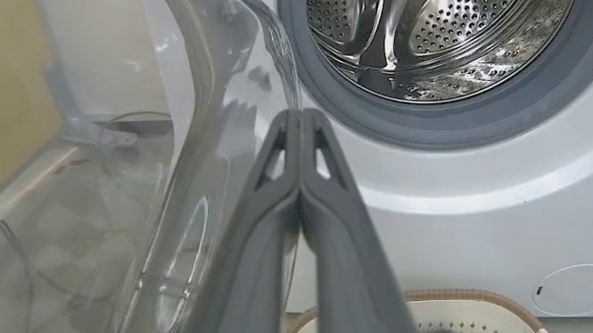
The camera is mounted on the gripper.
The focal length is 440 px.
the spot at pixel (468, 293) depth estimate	55 cm
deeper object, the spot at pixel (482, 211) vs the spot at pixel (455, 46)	The spot at pixel (455, 46)
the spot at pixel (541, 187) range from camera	51 cm
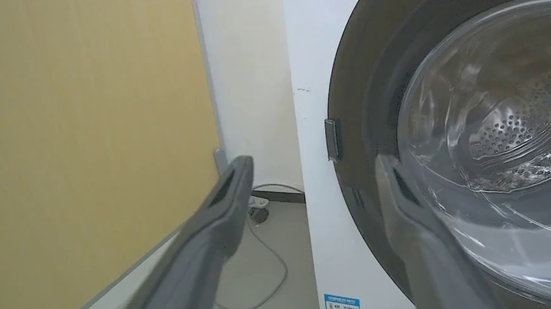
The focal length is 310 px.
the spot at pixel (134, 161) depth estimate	92 cm
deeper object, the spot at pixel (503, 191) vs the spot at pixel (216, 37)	The spot at pixel (216, 37)
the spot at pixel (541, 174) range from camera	39 cm
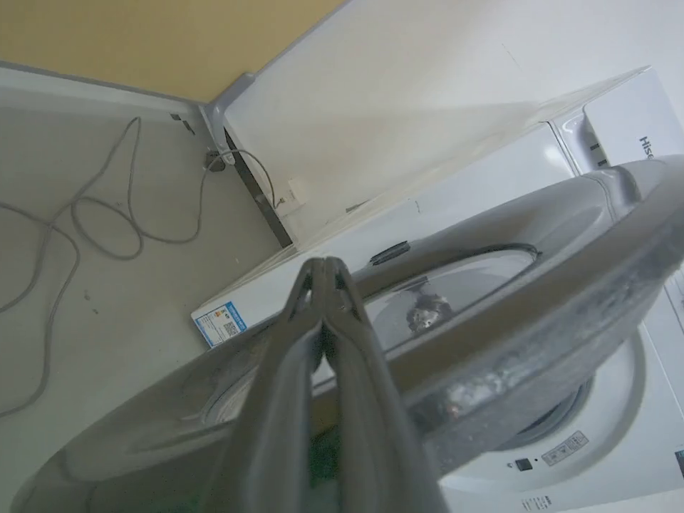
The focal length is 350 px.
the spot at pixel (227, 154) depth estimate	112 cm
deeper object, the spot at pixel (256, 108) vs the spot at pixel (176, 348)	The spot at pixel (256, 108)
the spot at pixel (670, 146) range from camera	42 cm
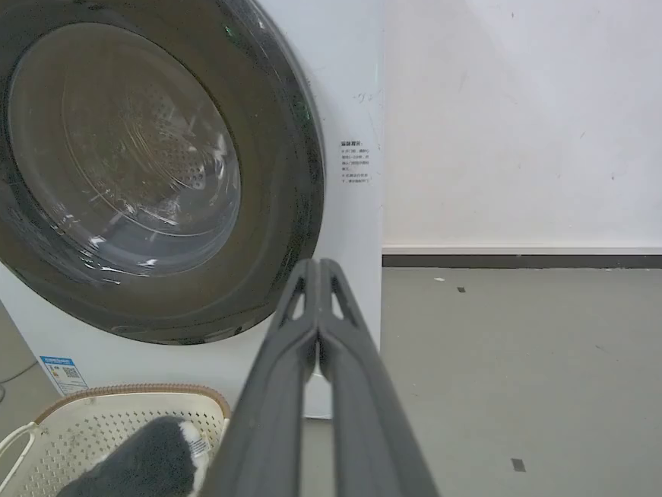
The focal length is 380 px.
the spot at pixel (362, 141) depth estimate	39 cm
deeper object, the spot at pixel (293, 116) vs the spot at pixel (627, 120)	The spot at pixel (627, 120)
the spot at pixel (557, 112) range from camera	84 cm
